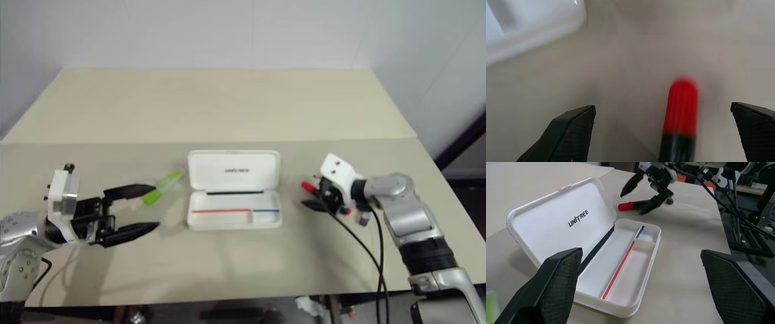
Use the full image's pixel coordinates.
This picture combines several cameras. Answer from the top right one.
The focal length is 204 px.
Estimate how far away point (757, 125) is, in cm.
7.9
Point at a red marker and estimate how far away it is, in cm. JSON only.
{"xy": [677, 149], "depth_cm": 9.8}
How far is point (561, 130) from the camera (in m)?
0.067
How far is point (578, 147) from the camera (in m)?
0.078
